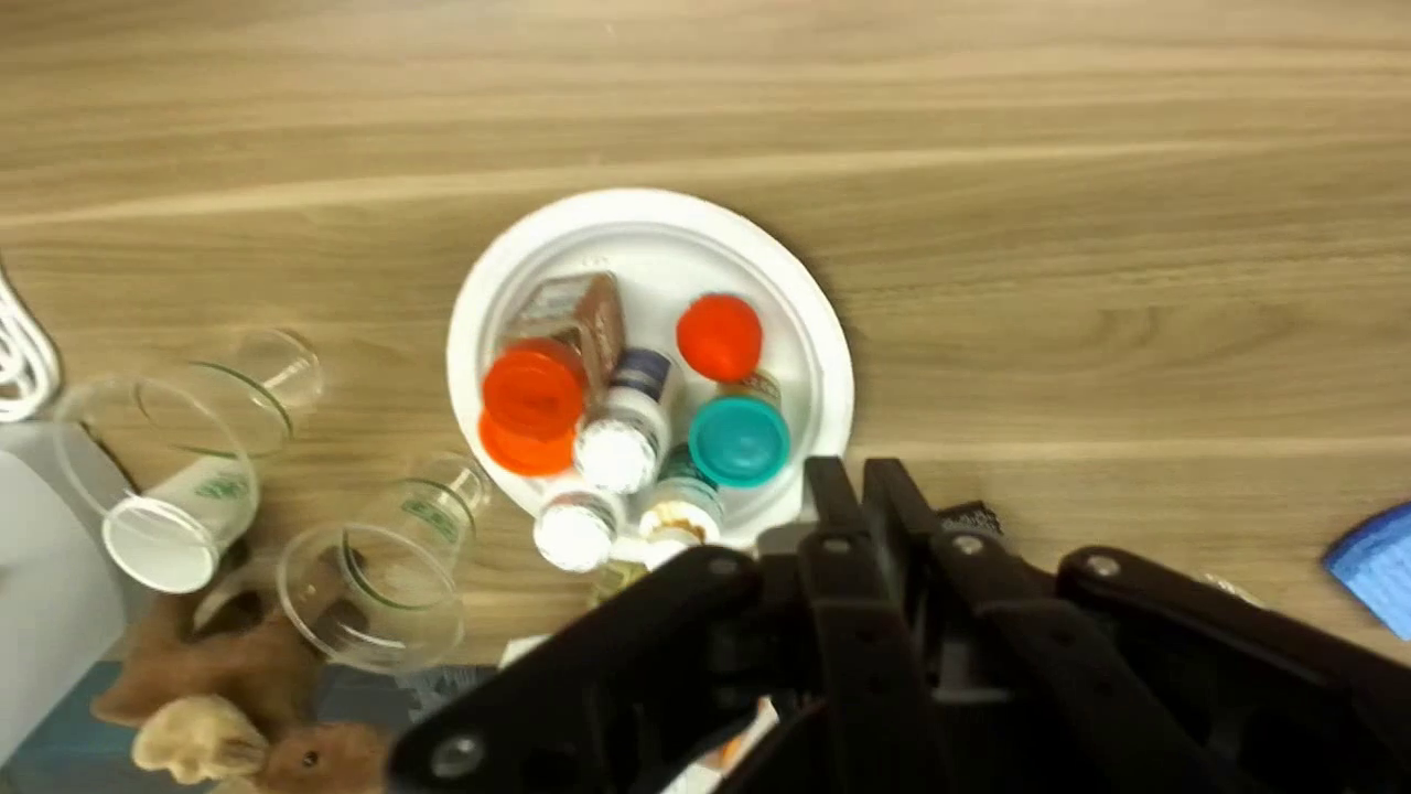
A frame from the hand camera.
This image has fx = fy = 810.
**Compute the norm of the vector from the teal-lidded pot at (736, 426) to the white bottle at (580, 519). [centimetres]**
About 9.1 centimetres, straight-line.

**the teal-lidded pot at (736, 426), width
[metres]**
Probably around 0.049 metres.

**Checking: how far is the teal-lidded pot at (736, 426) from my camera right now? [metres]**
Roughly 0.400 metres.

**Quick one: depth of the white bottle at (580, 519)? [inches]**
Roughly 15.8 inches.

